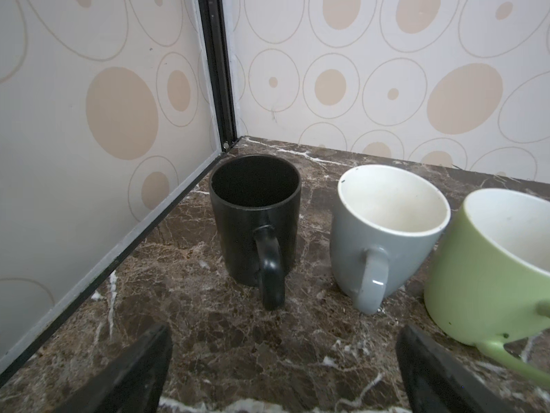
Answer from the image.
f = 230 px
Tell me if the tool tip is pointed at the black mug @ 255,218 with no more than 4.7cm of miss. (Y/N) Y.
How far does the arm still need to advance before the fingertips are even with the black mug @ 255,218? 93mm.
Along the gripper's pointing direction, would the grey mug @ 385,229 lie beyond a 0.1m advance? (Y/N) N.
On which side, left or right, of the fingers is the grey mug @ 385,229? Right.
